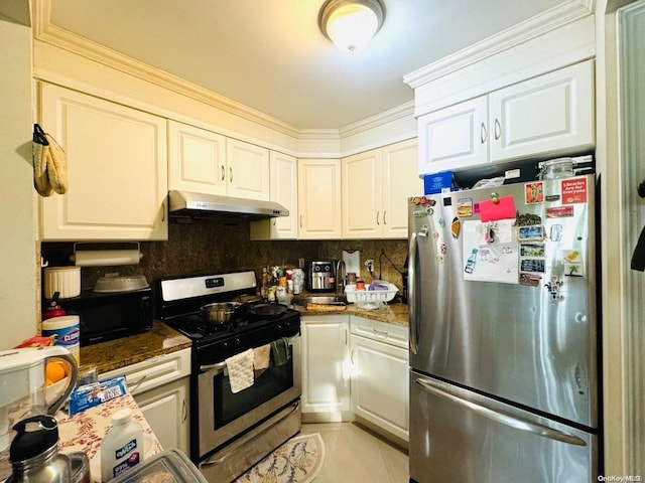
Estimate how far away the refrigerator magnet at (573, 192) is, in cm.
107.3
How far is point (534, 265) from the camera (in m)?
1.157
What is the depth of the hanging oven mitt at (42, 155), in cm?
89.2
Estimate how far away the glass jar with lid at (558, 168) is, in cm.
120.3
